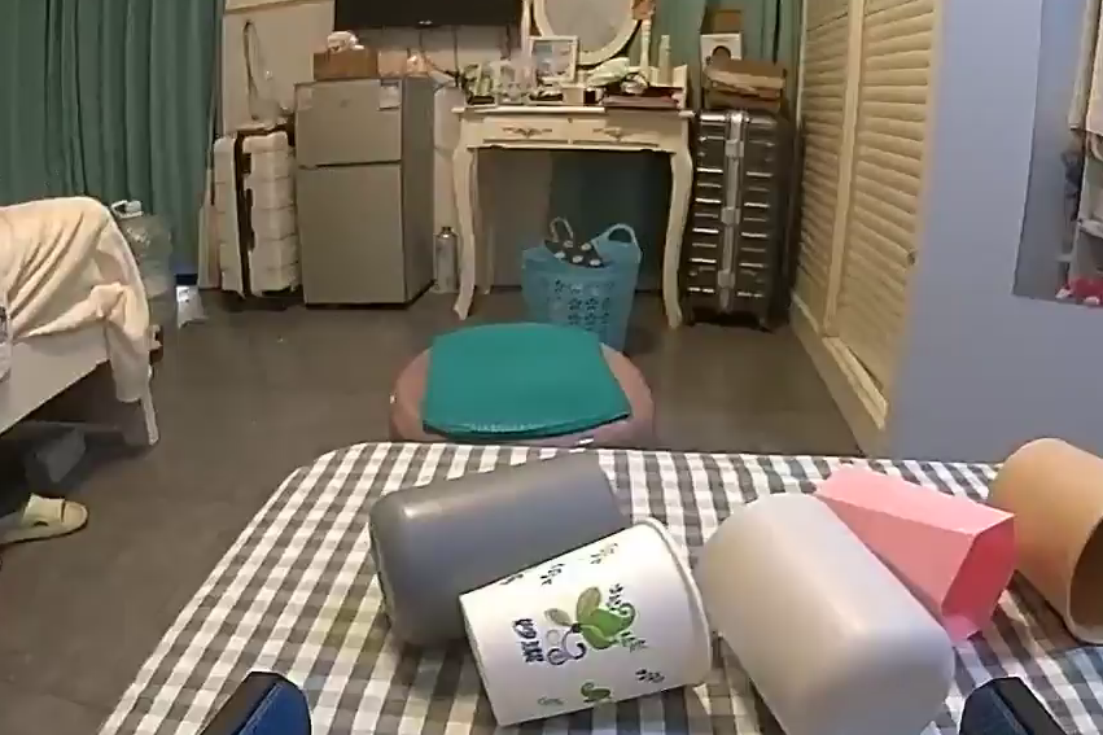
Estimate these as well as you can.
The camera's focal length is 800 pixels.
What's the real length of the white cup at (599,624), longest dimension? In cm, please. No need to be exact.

8 cm

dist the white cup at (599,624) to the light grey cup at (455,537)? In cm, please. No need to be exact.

7 cm

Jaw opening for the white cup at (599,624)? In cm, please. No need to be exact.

6 cm

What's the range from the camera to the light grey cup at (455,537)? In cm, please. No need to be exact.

31 cm

